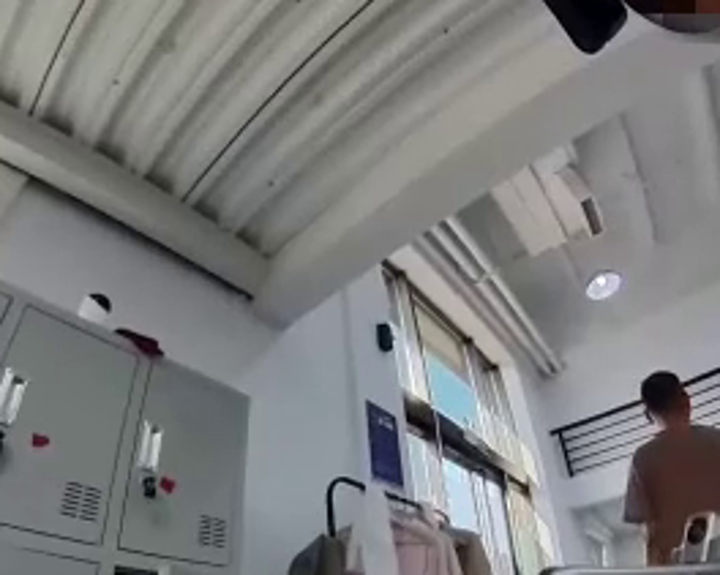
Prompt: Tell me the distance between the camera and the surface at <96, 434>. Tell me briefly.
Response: About 0.63 m from the camera.

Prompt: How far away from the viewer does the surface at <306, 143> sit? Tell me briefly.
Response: The camera is 1.69 m from the surface at <306, 143>.

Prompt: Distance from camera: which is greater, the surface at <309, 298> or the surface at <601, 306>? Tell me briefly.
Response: That would be the surface at <601, 306>.

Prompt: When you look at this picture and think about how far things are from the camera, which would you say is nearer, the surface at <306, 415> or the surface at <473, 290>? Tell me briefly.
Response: Looks like the surface at <306, 415>.

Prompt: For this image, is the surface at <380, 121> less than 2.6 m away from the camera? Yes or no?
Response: Yes.

